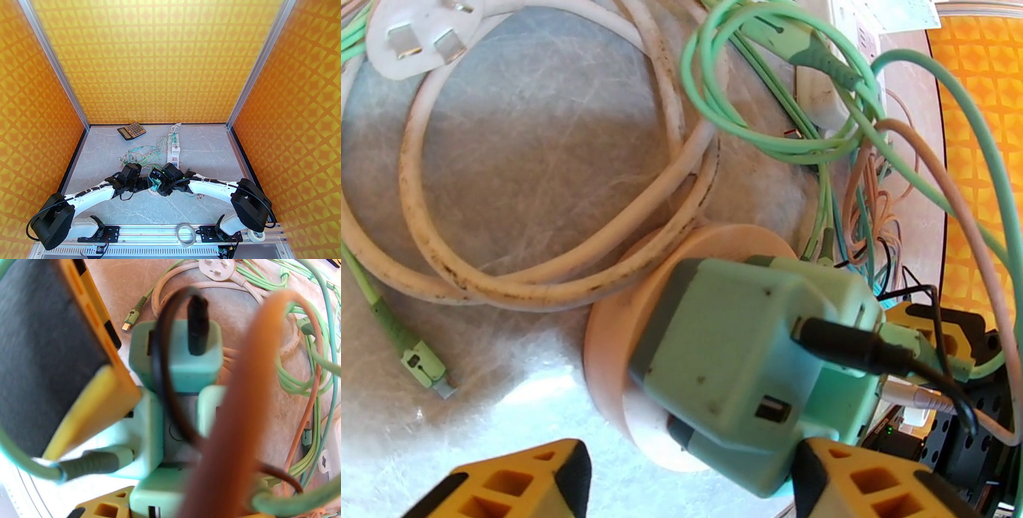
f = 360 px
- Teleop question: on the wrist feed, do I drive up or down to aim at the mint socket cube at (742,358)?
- Shift up.
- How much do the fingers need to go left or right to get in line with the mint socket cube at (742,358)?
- 10 mm to the right, roughly.
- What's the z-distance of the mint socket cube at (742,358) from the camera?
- Roughly 76 mm from the viewpoint.
